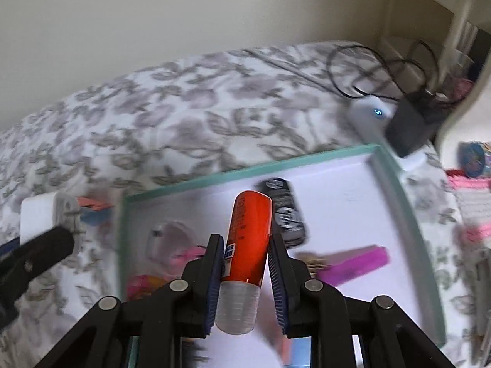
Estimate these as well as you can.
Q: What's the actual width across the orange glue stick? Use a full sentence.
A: For the orange glue stick, the width is 20 millimetres.
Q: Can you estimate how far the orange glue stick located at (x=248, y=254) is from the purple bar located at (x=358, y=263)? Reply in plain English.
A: Straight-line distance, the purple bar to the orange glue stick: 133 millimetres.
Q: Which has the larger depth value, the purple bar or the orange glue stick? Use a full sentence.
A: Between the purple bar and the orange glue stick, the greater distance from the camera belongs to the purple bar.
